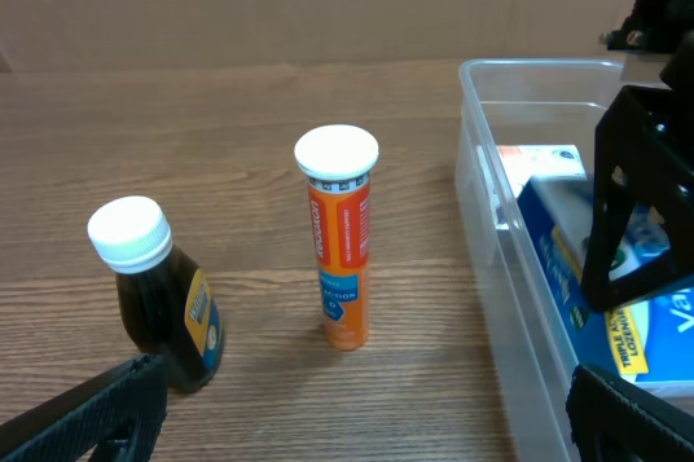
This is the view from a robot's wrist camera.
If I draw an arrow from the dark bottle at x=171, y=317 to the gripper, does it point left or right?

Right.

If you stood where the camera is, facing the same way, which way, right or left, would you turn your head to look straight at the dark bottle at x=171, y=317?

Left.

